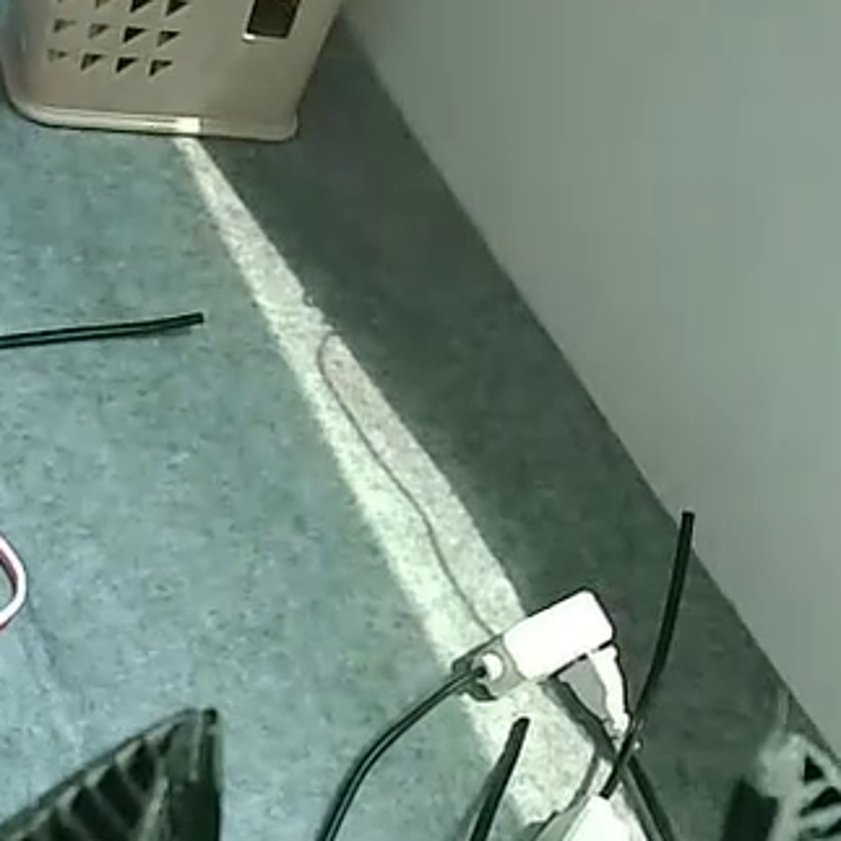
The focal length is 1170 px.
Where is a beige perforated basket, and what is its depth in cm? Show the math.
Position in the image: (178, 9)
Endpoints: (6, 15), (337, 15)
Size in pixels = 337 - 6 = 331 px
Physical size ≈ 14.4 cm
Depth = focal length · physical size / size in pixels = 1170 · 14.4 / 331 = 50.9 cm
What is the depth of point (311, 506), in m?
0.462
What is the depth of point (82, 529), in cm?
42.2
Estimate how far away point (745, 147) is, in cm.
46.0
